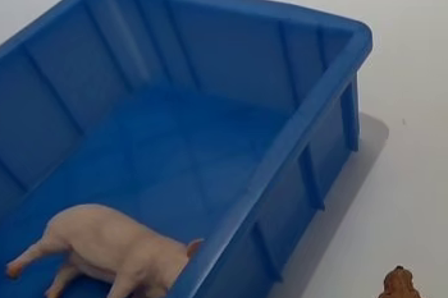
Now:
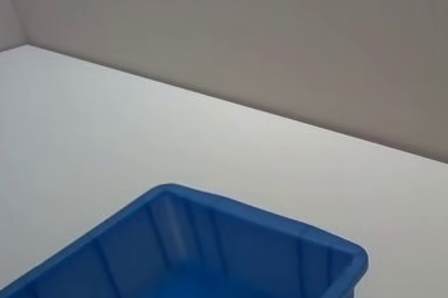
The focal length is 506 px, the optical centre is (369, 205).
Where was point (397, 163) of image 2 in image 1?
out of view
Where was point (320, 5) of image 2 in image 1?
out of view
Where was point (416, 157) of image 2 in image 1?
out of view
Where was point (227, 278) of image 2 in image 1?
[200, 92]
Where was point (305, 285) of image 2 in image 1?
[295, 86]
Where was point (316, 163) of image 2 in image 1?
out of view
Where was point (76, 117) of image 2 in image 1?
out of view
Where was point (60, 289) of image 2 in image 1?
out of view
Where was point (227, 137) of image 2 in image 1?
out of view
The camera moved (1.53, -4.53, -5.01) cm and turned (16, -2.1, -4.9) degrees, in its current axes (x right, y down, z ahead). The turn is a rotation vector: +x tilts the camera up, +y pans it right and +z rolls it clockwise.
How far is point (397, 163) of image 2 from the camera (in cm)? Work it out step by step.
Same point in image 1: out of view, so can't triangulate
Estimated depth ≈ 53.3 cm
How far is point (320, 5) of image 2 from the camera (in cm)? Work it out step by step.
Same point in image 1: out of view, so can't triangulate
Estimated depth ≈ 52.0 cm
